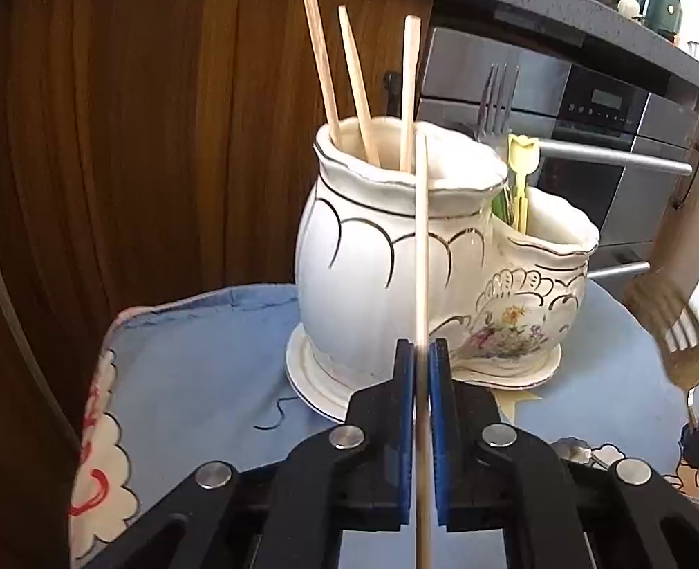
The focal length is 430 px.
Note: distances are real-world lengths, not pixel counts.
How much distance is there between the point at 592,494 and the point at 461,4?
0.52 m

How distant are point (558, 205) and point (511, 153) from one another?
4.5 centimetres

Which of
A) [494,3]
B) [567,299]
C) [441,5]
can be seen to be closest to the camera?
[567,299]

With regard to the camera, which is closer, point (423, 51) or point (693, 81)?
point (423, 51)

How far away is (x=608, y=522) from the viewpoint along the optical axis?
58mm

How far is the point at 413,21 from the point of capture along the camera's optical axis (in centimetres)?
19.0

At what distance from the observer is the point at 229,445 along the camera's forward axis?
207 mm

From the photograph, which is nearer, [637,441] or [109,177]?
[637,441]

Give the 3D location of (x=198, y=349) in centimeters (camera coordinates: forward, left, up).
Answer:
(25.3, 9.5, -4.1)

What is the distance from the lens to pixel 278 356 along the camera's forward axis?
10.32 inches

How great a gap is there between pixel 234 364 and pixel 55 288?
0.30 m

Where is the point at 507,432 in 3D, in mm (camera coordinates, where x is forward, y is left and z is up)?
(77, -30, -30)

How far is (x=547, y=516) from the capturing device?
0.180 feet

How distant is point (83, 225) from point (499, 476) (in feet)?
1.41

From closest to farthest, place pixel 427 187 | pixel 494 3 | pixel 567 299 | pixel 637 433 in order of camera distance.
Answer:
pixel 427 187
pixel 567 299
pixel 637 433
pixel 494 3

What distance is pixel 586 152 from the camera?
45.1 cm

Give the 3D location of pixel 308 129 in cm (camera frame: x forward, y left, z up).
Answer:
(38.7, 4.2, 14.5)

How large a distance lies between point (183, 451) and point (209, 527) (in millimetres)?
160

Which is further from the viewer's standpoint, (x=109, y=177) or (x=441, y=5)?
(x=441, y=5)

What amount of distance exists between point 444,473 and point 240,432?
16.8 cm

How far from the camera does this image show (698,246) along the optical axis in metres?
0.87

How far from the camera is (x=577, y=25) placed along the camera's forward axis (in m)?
0.36

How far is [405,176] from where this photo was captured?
0.481 feet
